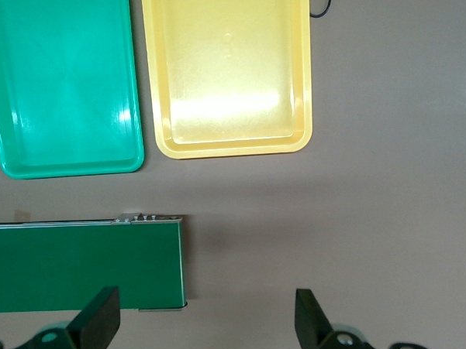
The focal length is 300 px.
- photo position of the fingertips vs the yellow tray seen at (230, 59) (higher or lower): lower
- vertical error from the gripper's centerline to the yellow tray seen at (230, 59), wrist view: 23.6 cm up
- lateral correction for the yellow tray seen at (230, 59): right
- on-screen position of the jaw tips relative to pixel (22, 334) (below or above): above
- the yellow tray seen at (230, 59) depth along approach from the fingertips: 37.8 cm
